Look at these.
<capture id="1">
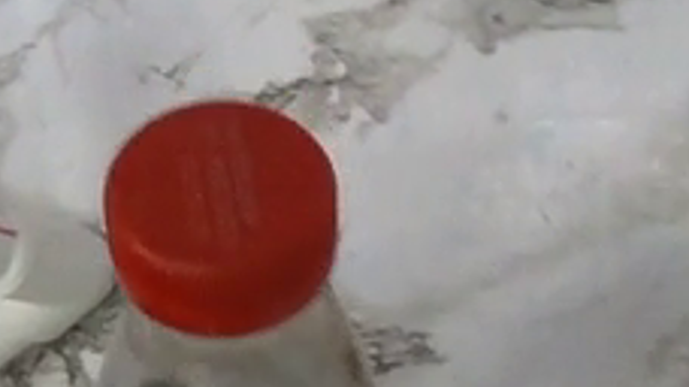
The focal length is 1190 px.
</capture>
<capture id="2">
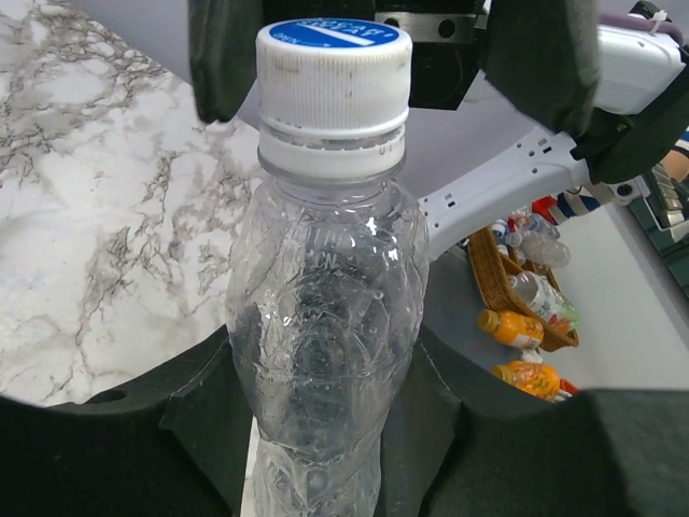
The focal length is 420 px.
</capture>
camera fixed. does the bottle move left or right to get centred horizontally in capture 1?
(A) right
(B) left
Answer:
A
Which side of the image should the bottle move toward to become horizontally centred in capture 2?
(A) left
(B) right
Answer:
A
